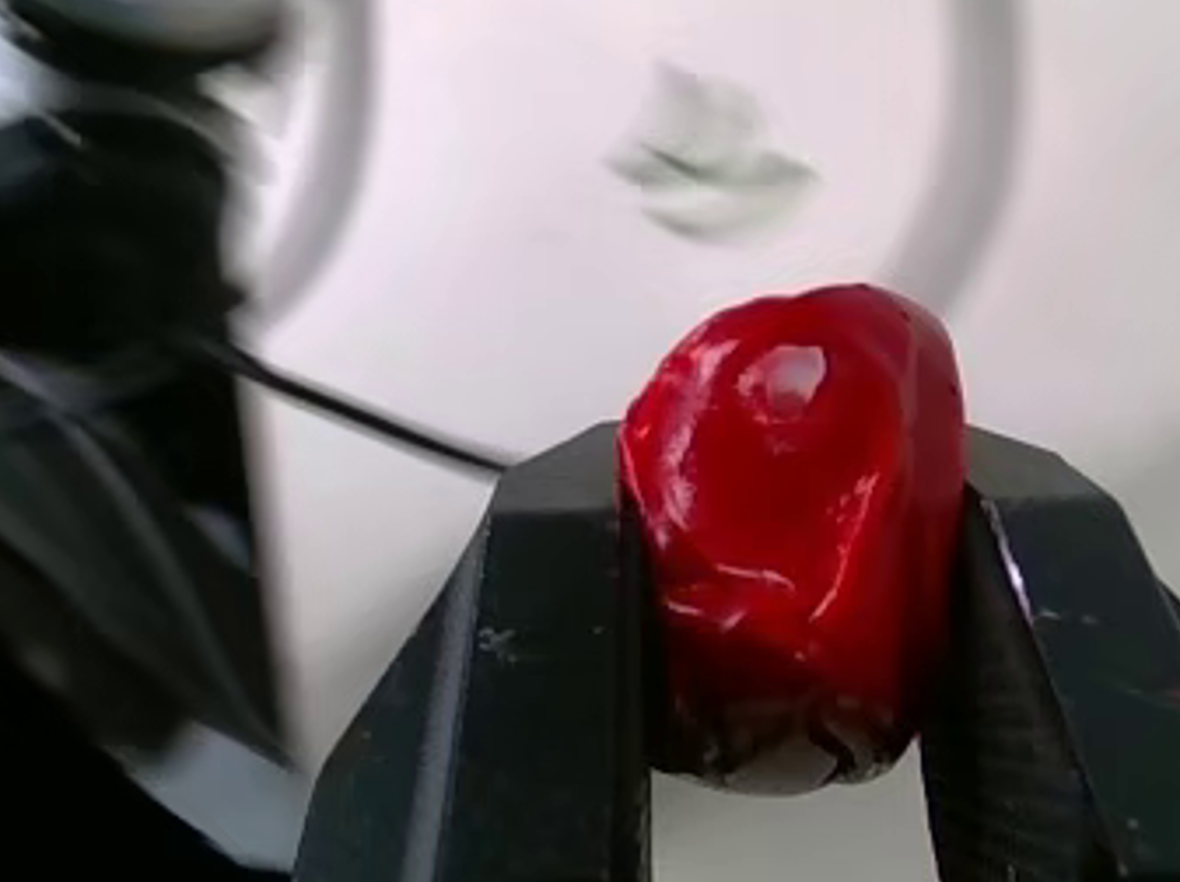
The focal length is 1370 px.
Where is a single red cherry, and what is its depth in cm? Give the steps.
Pixel: (786, 516)
Opposite edges: (775, 299), (835, 782)
Size in the image = sqrt((835 - 775)^2 + (782 - 299)^2) = 487 px
True size: about 2.7 cm
Depth = focal length * true size / size in the image = 1370 * 2.7 / 487 = 7.6 cm
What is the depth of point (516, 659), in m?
0.07
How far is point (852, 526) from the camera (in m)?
0.07
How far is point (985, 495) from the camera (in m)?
0.08
